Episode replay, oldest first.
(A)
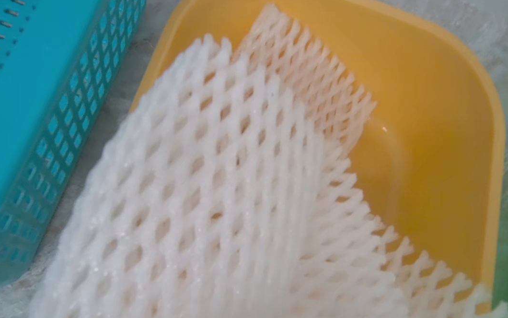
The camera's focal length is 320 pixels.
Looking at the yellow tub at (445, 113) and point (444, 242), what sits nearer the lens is point (444, 242).
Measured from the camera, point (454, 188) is 6.6 inches away.
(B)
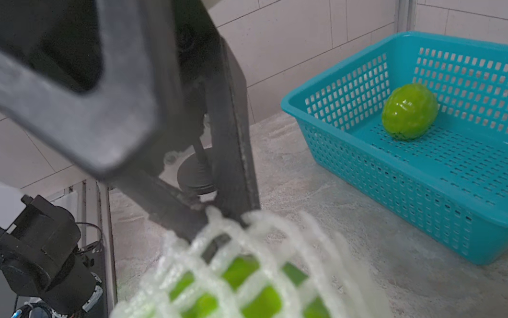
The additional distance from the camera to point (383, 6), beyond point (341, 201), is 12.0 inches.
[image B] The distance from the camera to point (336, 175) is 20.1 inches.
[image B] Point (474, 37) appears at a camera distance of 25.9 inches.
